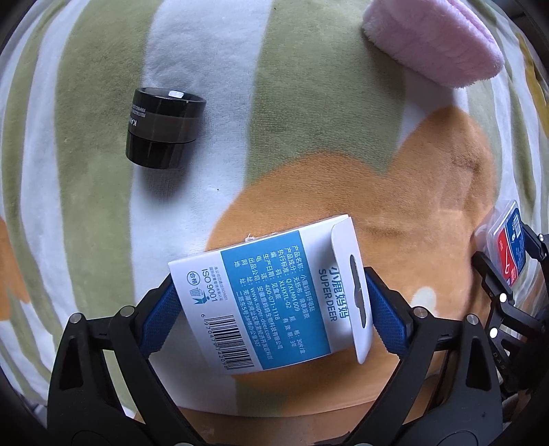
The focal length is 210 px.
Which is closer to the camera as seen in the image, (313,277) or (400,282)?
(313,277)

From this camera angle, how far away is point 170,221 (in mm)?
101

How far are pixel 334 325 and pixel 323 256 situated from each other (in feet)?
0.115

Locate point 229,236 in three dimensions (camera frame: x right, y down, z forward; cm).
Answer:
(-2.2, 0.7, 10.5)

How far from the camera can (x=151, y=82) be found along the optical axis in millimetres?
87

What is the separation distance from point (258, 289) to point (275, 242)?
22 millimetres

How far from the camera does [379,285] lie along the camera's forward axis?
0.296 ft

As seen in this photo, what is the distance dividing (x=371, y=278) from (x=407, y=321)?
34 millimetres

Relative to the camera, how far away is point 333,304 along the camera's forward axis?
89 millimetres

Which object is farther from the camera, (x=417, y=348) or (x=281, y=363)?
(x=281, y=363)

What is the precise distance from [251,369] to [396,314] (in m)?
0.076

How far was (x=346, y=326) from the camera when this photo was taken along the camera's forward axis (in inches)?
3.50

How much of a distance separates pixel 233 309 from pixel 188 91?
11.4 cm

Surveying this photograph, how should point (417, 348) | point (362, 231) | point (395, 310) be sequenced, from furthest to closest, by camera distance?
point (362, 231) → point (395, 310) → point (417, 348)

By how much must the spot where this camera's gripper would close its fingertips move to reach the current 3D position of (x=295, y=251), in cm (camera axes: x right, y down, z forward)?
(1.0, -2.3, -4.2)

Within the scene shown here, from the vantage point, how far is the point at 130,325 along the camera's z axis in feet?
0.209

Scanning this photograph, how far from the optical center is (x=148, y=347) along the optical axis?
6.3 cm

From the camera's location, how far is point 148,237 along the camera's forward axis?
0.100 metres

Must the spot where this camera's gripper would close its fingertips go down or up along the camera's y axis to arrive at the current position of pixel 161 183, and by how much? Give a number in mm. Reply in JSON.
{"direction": "up", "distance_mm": 55}

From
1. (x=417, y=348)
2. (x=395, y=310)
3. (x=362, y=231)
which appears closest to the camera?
(x=417, y=348)

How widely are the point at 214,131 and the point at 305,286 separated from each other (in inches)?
3.41

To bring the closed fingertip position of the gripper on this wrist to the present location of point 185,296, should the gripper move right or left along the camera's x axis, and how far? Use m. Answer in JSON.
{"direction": "left", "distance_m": 0.041}

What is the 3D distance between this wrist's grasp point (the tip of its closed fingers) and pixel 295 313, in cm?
4.3

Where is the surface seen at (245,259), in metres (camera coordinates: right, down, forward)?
(-0.011, 0.016, 0.089)

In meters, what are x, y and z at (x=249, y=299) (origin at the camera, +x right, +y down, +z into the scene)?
(-0.010, 0.034, 0.090)

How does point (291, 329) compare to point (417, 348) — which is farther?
point (291, 329)

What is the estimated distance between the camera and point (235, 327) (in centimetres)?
9.0
